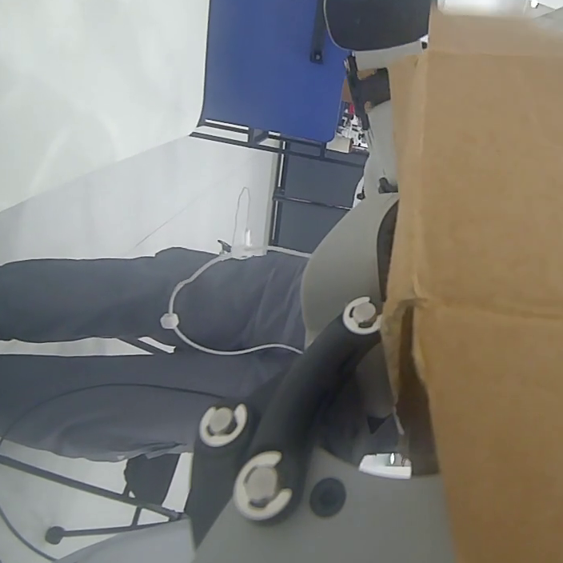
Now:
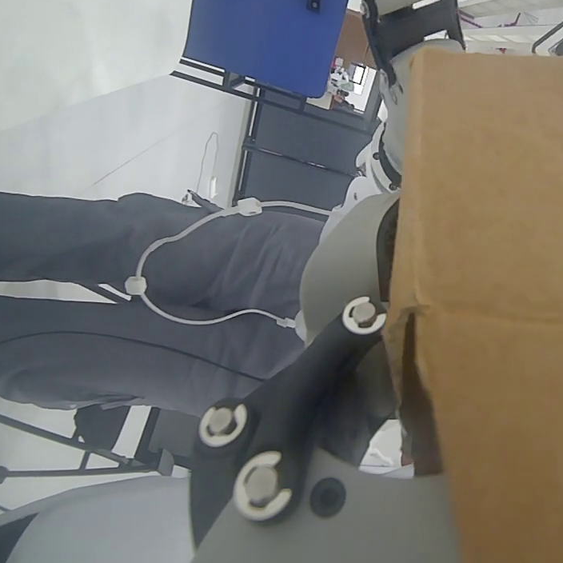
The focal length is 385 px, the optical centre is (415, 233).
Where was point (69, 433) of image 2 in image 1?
[120, 488]
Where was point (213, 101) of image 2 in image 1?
[242, 158]
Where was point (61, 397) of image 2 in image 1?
[108, 449]
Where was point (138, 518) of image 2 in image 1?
[171, 559]
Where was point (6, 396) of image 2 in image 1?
[58, 451]
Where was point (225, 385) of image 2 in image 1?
hidden
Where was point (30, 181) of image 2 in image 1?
[77, 247]
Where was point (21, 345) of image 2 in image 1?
[69, 400]
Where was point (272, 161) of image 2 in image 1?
[301, 208]
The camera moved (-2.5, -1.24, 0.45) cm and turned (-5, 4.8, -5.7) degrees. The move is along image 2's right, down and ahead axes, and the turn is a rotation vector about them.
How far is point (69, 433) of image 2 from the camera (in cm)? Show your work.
In image 1: (120, 488)
Lens distortion: too large to triangulate
Depth ≈ 120.0 cm
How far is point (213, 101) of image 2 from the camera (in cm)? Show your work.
In image 1: (242, 158)
Lens distortion: small
Without the rotation = (242, 158) rotated by (5, -4.8, 5.7) degrees = (208, 99)
Parallax in x = 208 - 213 = -5 px, too small to triangulate
Depth ≈ 303.5 cm
